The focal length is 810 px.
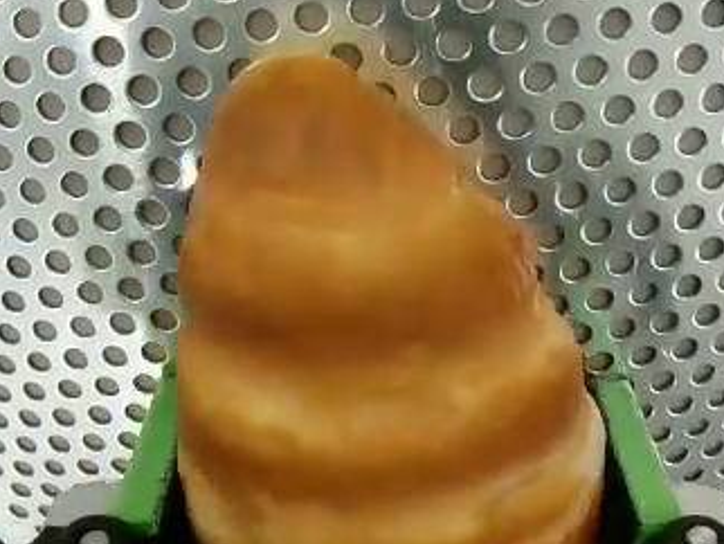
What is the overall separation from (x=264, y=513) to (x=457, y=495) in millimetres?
24

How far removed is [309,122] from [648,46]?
55 millimetres

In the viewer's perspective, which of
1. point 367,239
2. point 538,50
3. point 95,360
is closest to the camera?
point 367,239

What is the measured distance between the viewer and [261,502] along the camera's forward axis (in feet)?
0.33

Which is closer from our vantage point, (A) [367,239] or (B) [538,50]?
(A) [367,239]

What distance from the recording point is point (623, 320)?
0.14m

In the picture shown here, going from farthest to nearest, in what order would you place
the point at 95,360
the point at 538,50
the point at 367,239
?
the point at 95,360, the point at 538,50, the point at 367,239

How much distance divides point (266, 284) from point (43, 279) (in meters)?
0.06

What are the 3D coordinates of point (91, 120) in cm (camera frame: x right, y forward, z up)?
(-4.3, 12.4, 2.3)

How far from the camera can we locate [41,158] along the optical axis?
128 mm

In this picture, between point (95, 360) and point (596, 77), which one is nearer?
point (596, 77)

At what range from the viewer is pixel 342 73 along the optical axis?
10.2 centimetres

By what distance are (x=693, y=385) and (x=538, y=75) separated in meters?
0.07

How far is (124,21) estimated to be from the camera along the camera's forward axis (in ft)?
0.38

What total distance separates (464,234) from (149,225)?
0.198ft

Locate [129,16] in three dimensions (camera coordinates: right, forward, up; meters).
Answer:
(-0.036, 0.115, 0.038)

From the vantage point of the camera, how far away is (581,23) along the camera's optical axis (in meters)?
0.11

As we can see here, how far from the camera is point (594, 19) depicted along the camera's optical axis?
11.3 cm

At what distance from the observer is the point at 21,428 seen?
0.523 feet

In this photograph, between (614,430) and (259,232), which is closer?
(259,232)

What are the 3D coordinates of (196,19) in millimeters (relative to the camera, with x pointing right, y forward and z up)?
(-25, 115, 37)

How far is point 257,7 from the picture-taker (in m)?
0.11

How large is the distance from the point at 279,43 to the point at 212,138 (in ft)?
0.07
